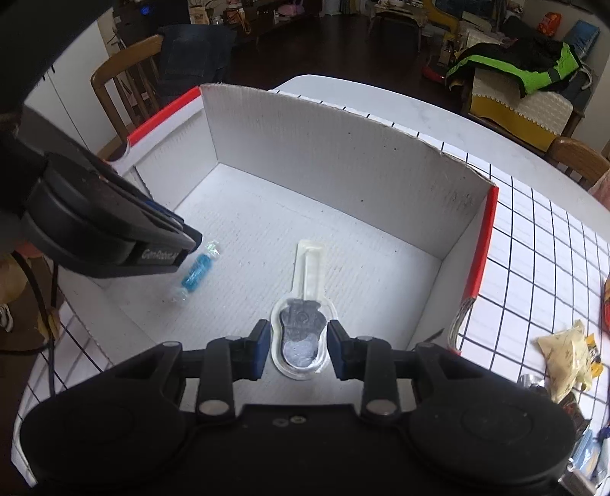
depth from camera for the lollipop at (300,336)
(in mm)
Approximately 215 millimetres.

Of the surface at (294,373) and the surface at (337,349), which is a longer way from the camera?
The surface at (294,373).

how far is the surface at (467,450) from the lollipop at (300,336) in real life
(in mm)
Approximately 181 millimetres.

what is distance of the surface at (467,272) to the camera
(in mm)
Approximately 138 millimetres.

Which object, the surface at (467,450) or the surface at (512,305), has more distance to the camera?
The surface at (512,305).

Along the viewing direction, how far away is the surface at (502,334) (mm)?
Approximately 209 millimetres.

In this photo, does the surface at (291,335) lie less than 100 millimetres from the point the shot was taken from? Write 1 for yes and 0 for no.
0

